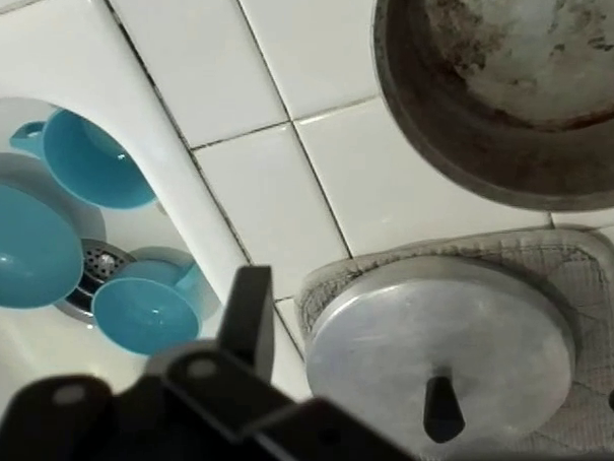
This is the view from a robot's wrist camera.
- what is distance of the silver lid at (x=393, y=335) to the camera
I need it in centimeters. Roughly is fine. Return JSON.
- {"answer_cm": 41}
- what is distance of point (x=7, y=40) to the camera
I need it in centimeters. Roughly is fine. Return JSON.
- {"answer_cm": 35}
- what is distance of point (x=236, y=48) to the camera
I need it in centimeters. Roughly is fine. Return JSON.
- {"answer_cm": 35}
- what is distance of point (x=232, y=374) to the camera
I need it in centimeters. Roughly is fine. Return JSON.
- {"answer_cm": 12}
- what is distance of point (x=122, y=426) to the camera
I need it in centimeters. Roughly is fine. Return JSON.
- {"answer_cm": 11}
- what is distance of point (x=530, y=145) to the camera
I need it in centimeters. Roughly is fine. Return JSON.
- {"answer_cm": 34}
